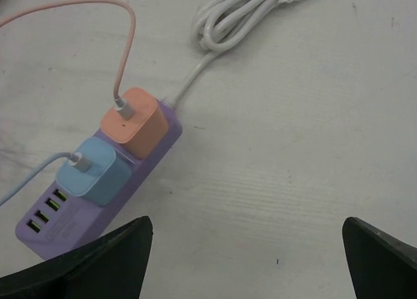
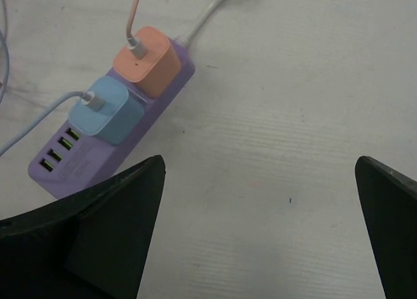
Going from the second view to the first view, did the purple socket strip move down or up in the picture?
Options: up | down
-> down
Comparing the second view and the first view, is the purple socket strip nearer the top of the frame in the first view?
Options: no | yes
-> no
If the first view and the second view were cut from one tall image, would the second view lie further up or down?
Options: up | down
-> down
